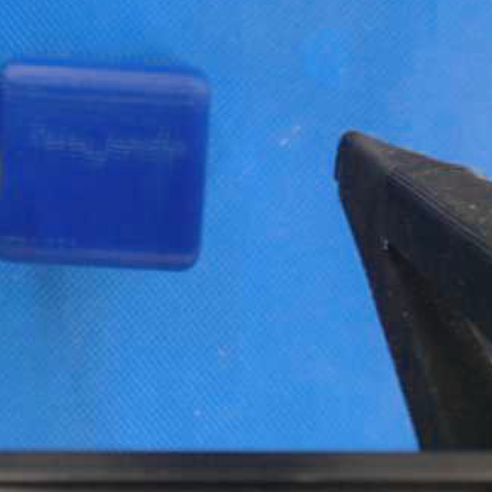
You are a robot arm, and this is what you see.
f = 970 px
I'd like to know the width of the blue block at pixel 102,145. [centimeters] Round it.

About 4 centimeters across.

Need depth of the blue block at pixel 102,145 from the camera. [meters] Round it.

About 0.17 meters.

